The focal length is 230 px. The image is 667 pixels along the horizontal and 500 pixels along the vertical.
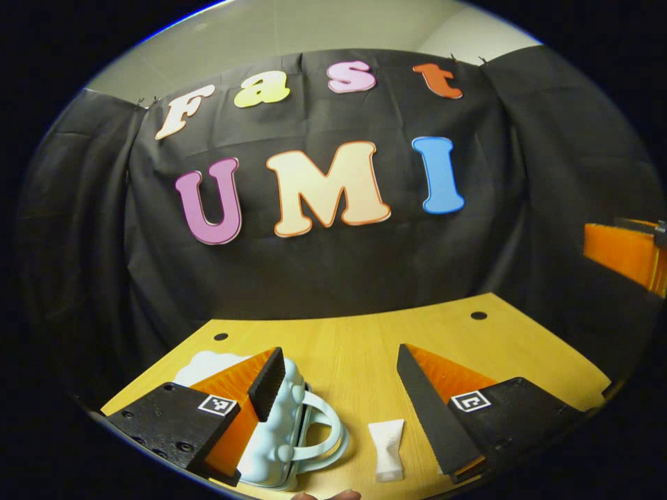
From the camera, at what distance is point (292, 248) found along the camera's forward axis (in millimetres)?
690

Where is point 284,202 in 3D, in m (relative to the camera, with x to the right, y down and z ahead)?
(-0.150, -0.166, 0.656)

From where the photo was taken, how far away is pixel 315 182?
64.0 centimetres

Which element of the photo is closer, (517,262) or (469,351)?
(469,351)

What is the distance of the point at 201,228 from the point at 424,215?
751 millimetres

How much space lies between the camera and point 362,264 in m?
0.701

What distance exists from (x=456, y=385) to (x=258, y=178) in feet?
2.348

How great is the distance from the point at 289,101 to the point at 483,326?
3.131 ft

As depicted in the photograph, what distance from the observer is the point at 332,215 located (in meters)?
0.664

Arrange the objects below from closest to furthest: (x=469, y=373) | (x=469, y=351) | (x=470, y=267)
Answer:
1. (x=469, y=373)
2. (x=469, y=351)
3. (x=470, y=267)

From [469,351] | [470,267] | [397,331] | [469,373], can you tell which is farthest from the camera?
[470,267]

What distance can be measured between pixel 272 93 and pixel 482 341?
1.032 meters

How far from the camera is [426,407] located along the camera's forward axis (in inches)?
2.76

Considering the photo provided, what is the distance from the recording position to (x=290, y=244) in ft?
2.255

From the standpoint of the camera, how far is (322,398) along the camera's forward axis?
31.9 centimetres

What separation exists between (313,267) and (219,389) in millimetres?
628

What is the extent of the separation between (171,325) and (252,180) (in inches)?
32.44

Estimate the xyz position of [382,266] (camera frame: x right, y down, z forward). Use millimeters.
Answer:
(158, 60, 701)

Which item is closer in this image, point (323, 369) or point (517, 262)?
point (323, 369)

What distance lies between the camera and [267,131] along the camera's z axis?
603mm

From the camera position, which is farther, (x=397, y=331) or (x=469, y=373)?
(x=397, y=331)

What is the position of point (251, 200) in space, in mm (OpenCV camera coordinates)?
(-259, -179, 656)

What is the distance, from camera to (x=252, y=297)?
73.7cm
